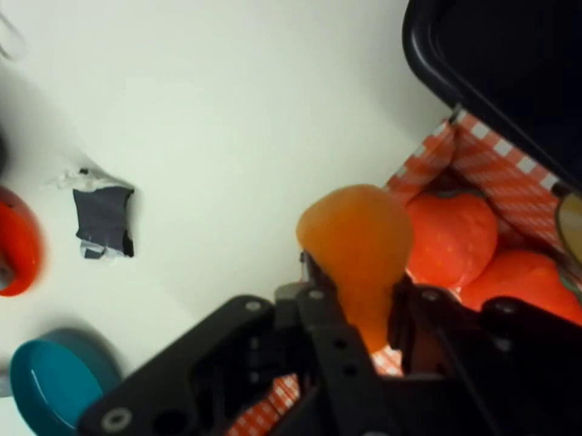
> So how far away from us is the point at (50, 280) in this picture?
~39.0cm
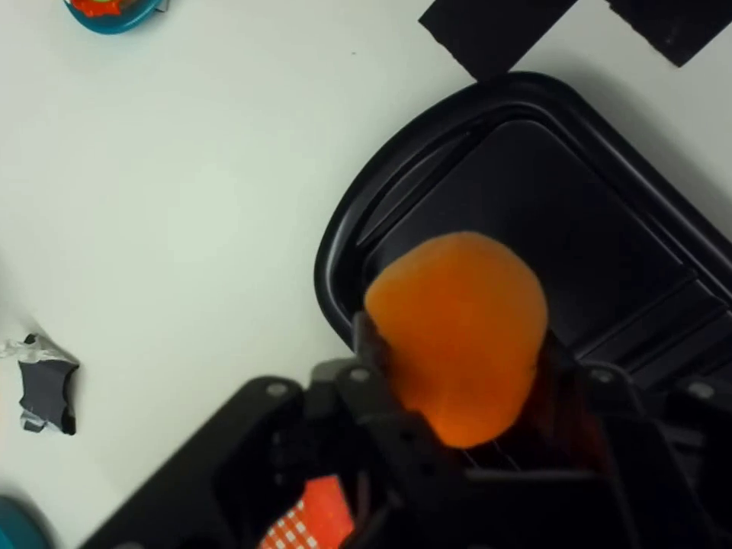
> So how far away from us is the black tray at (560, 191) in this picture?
~26.8cm
